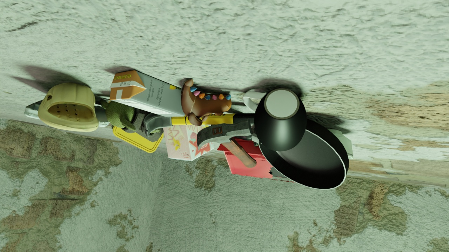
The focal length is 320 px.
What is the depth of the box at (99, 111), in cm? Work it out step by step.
Opposite edges: (25, 107), (106, 117)
Real span across the view ≈ 21.0 cm
Apparent span = √((106 - 25)² + (117 - 107)²) = 82 px
Distance from the camera = focal length × real span / apparent span = 320 × 21.0 / 82 = 82.0 cm
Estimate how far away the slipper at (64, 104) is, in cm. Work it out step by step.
Opposite edges: (37, 112), (95, 112)
Real span across the view ≈ 12.5 cm
Apparent span = 95 - 37 = 58 px
Distance from the camera = focal length × real span / apparent span = 320 × 12.5 / 58 = 69.0 cm
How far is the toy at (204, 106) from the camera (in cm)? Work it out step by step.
Opposite edges: (182, 85), (229, 109)
Real span across the view ≈ 9.2 cm
Apparent span = √((229 - 182)² + (109 - 85)²) = 53 px
Distance from the camera = focal length × real span / apparent span = 320 × 9.2 / 53 = 55.5 cm
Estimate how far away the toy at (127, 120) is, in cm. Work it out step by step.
Opposite edges: (101, 106), (162, 129)
Real span across the view ≈ 15.9 cm
Apparent span = √((162 - 101)² + (129 - 106)²) = 65 px
Distance from the camera = focal length × real span / apparent span = 320 × 15.9 / 65 = 78.3 cm
